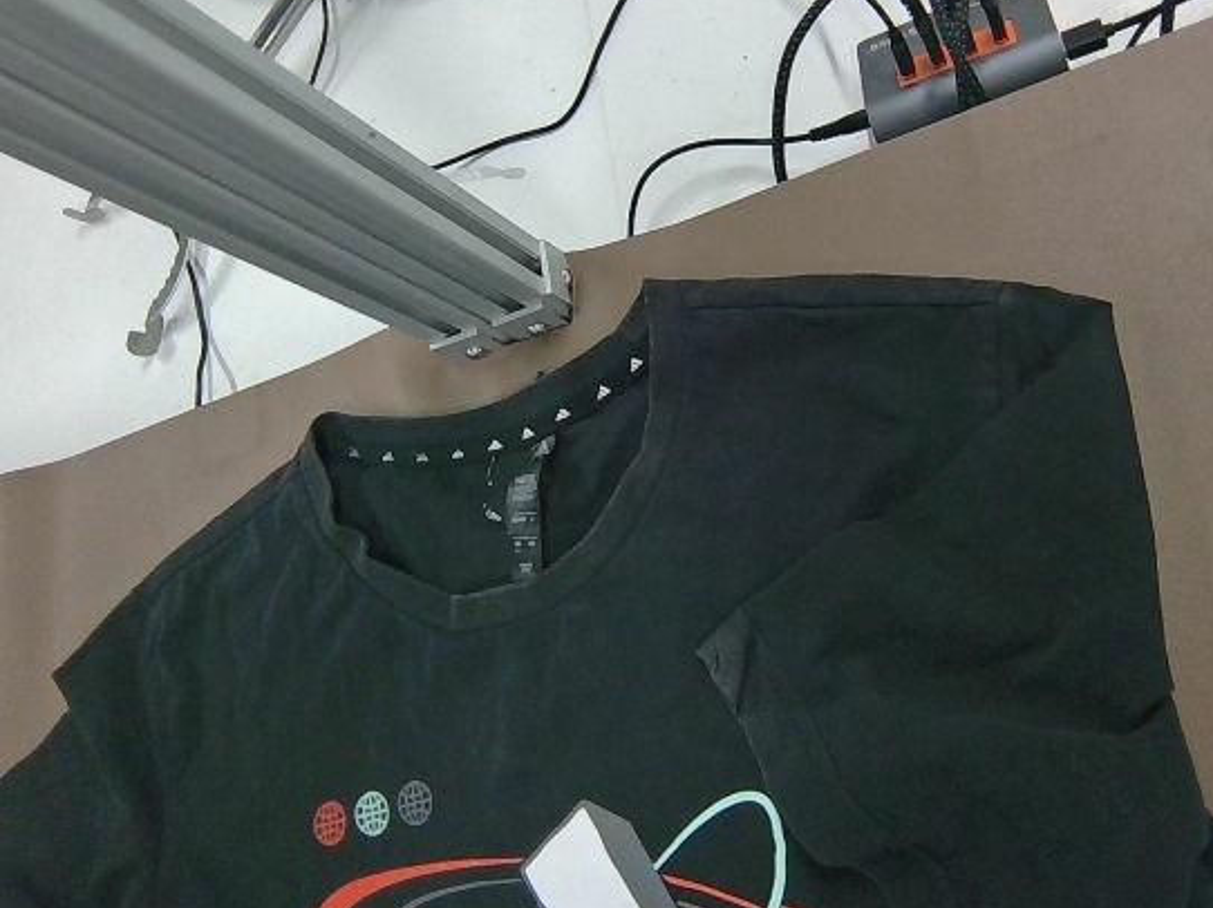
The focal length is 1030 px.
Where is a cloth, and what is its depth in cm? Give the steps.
Position in the image: (838, 571)
Opposite edges: (665, 282), (665, 842)
Size in the image = 842 - 282 = 560 px
Physical size ≈ 21.7 cm
Distance from the camera = focal length · physical size / size in the image = 1030 · 21.7 / 560 = 39.9 cm
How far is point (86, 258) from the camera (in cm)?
78.6
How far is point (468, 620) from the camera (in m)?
0.435
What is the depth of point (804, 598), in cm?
37.4
